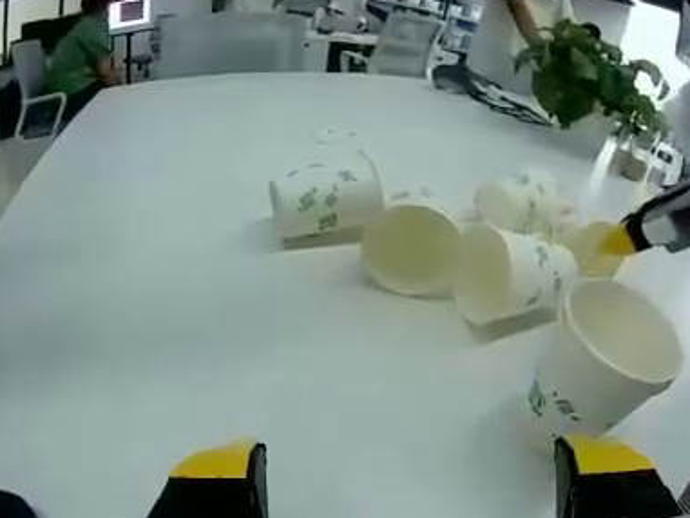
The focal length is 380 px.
Question: is the camera less than 100 cm away from the potted plant at (591, 78)
True or false?
Answer: True

Question: Which object, the spot at (397, 46) or the cup at (596, 247), has more distance to the camera?
Answer: The spot at (397, 46)

Question: Where along the depth axis is the white table at (147, 323), counting from the camera (cm)?
Answer: 24.8 cm

Question: How far away does the spot at (89, 214) sit from the point where this was shot (cm)?
Answer: 35.2 cm

Question: Calculate the distance from the spot at (397, 46) to the potted plant at (591, 78). Report lengths in cm.
Answer: 187.9 cm

Question: which of the spot at (687, 317) and the spot at (448, 448) does the camera see from farther away
Answer: The spot at (687, 317)

Question: If I'm looking through this camera, how far away is the spot at (544, 283) (cm)?
Answer: 24.7 cm

